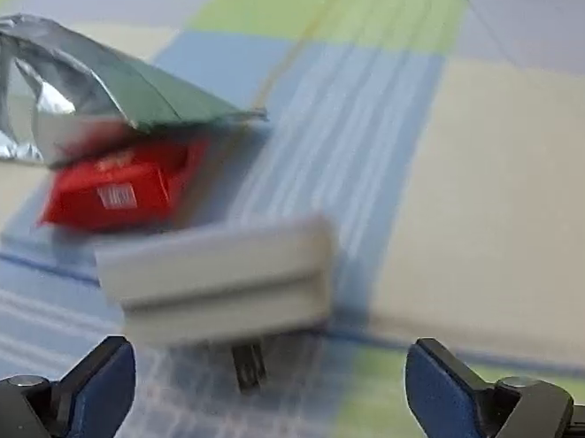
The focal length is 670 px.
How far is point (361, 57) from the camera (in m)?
0.322
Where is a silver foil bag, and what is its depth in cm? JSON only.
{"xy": [23, 88], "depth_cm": 25.5}
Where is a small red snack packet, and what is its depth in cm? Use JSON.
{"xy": [136, 184], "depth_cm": 22.7}
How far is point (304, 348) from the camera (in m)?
0.202
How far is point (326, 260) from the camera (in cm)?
16.5
